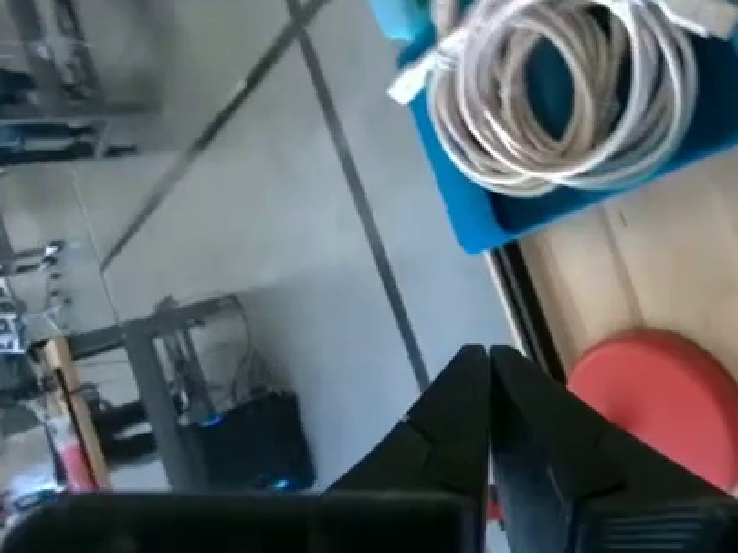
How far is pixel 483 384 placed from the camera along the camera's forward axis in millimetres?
87

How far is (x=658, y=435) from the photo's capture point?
42.5 centimetres

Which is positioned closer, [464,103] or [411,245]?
[464,103]

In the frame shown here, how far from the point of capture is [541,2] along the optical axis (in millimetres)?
391

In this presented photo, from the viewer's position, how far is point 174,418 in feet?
9.410

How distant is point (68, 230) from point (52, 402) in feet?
9.850

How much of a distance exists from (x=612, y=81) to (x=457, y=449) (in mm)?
404

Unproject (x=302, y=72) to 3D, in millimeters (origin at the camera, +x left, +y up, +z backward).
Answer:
(247, 778, -2296)

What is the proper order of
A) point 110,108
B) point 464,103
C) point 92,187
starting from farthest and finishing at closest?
point 92,187 > point 110,108 > point 464,103

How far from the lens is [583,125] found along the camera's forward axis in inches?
15.05

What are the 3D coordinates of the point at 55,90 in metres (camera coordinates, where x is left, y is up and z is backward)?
(1.619, 0.971, -3.280)

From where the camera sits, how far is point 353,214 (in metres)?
2.223

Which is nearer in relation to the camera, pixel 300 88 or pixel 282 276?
pixel 300 88

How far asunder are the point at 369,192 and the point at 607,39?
5.666ft

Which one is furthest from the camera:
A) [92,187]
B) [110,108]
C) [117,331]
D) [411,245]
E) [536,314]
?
[92,187]

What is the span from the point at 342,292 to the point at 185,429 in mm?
989

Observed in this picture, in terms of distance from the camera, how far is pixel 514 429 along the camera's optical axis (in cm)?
8.0

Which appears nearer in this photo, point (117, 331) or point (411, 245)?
point (411, 245)

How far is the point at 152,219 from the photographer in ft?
12.866

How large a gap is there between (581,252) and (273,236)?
2.356m

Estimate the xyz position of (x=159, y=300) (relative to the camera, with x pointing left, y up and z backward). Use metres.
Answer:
(1.379, -0.160, -4.127)

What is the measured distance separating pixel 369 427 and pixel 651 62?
224.0cm

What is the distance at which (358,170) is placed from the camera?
214.1cm
